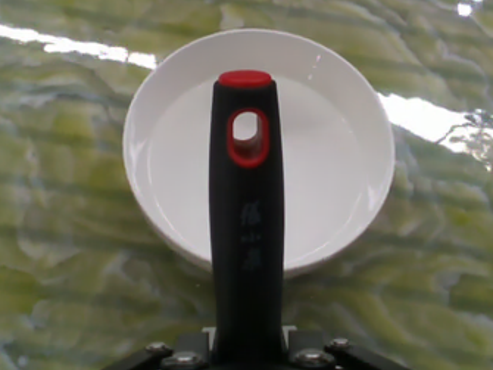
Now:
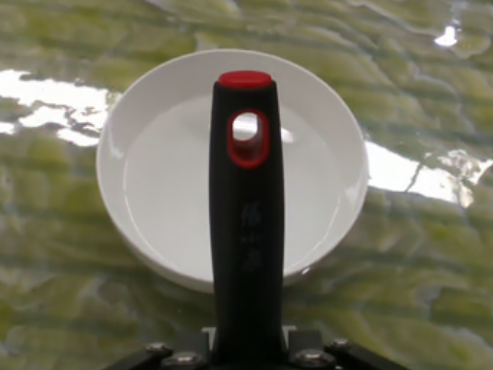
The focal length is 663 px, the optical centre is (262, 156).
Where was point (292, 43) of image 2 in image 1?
[318, 18]
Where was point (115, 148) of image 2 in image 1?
[139, 127]
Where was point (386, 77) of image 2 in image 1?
[413, 56]
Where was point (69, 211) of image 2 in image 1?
[94, 187]
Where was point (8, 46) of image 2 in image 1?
[32, 15]
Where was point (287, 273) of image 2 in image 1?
[310, 262]
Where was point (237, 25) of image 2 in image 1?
out of view
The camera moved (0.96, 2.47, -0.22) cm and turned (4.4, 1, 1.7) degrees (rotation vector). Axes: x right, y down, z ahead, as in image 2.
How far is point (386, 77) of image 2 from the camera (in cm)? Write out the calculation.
In image 1: (413, 56)
Lens distortion: small
Without the rotation = (413, 56) rotated by (-4.4, -1, -1.7) degrees = (397, 104)
Shift in y = 104 − 77 = 27 px
Pixels from centre = 104 − 156 = -52 px
Depth = (focal length × move down − pixels from centre × move ahead) ÷ shift = (663 × 2.47 − (-52) × (-0.22)) ÷ 27 = (1637.61 − 11.44) ÷ 27 = 1626.17 ÷ 27 = 60.2 cm
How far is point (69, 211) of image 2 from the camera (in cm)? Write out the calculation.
In image 1: (94, 187)
Lens distortion: small
Without the rotation = (94, 187) rotated by (-4.4, -1, -1.7) degrees = (82, 244)
Shift in y = 244 − 211 = 33 px
Pixels from centre = 244 − 156 = 88 px
Depth = (focal length × move down − pixels from centre × move ahead) ÷ shift = (663 × 2.47 − 88 × (-0.22)) ÷ 33 = (1637.61 − (-19.36)) ÷ 33 = 1656.97 ÷ 33 = 50.2 cm
